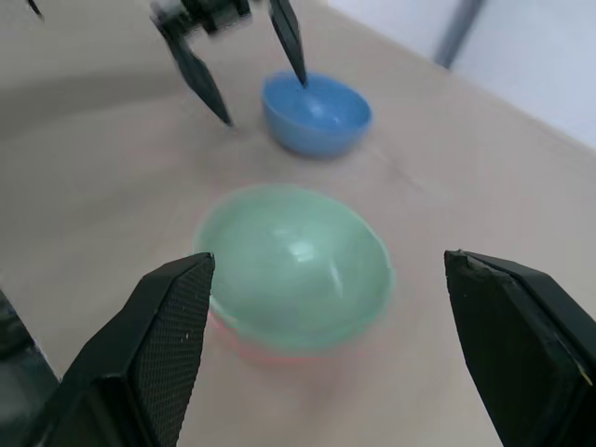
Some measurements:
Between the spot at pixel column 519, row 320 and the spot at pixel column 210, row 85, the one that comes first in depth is the spot at pixel column 519, row 320.
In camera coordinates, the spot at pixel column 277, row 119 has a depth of 37.9 cm.
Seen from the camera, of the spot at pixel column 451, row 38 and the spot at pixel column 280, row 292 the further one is the spot at pixel column 451, row 38.
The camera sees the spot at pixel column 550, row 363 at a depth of 5.9 cm.
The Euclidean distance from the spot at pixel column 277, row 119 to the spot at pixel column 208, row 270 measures 30.6 cm.
